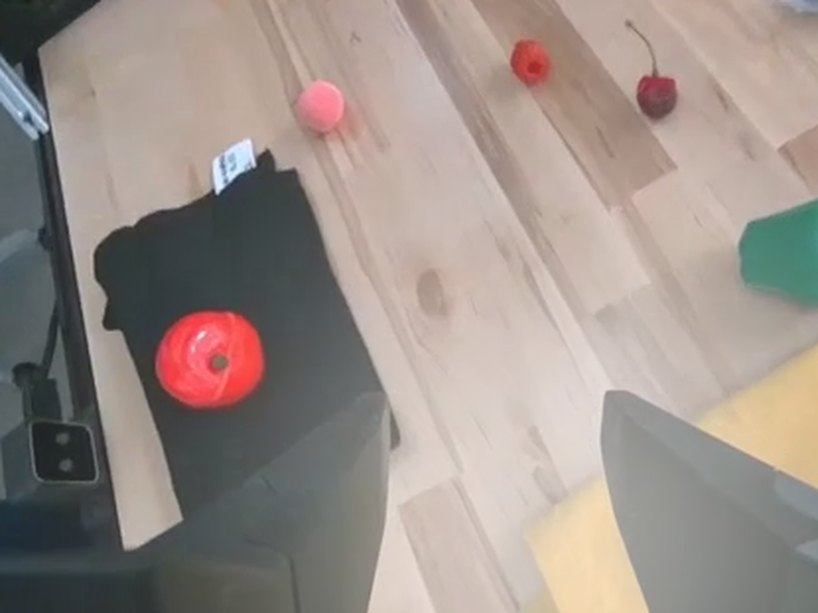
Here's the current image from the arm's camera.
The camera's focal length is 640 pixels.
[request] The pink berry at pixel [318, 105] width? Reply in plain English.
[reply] I'd estimate 3.3 cm.
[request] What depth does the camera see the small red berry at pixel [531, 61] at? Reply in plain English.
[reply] Depth: 38.4 cm.
